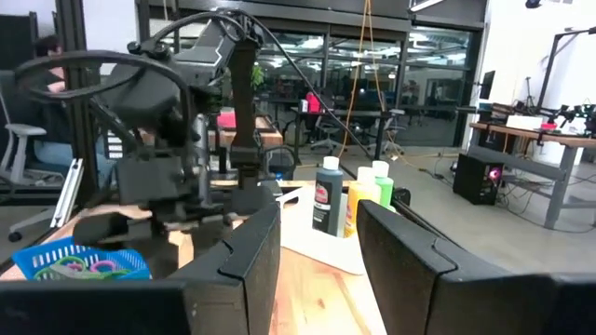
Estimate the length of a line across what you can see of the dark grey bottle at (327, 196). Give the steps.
Real span: about 4.7 cm
Opposite edges: (315, 196), (341, 196)
Span in the image = 341 - 315 = 26 px
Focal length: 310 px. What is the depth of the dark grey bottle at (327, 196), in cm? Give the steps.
Distance = focal length * real span / span in the image = 310 * 4.7 / 26 = 56.0 cm
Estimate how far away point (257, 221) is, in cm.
8.8
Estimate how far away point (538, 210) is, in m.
3.130
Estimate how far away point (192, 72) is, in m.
0.337
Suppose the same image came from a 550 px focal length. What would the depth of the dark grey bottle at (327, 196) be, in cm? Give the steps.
Distance = focal length * real span / span in the image = 550 * 4.7 / 26 = 99.4 cm
